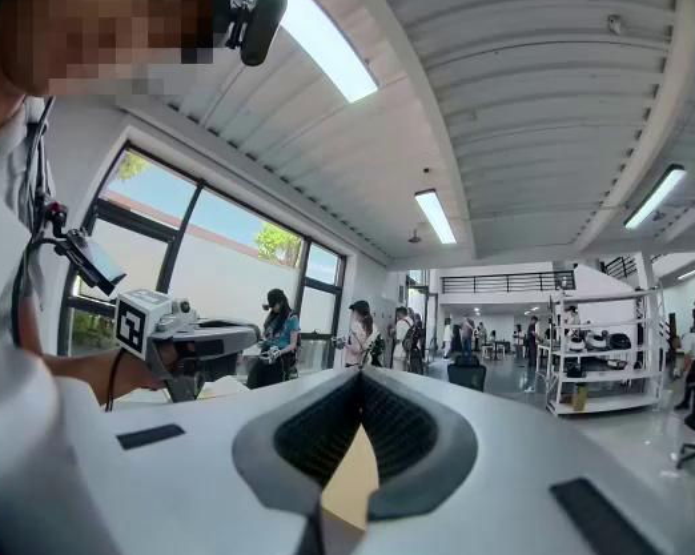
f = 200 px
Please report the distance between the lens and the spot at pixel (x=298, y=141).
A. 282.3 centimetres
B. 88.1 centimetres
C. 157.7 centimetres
C
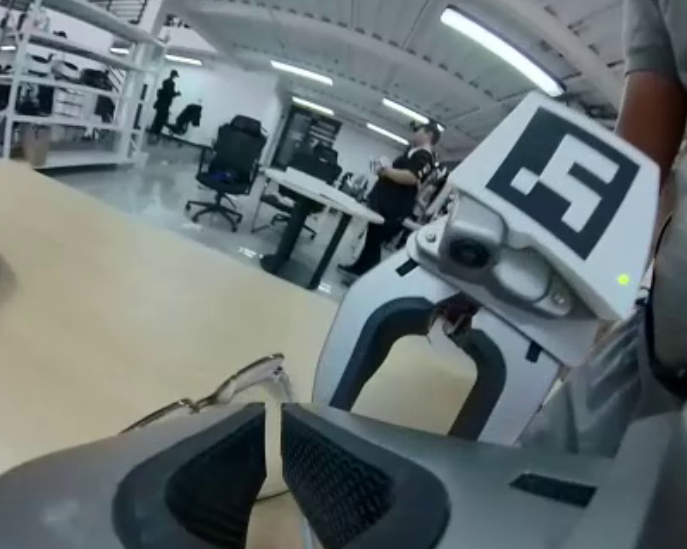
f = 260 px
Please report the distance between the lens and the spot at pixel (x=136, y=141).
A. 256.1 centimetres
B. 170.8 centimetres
A
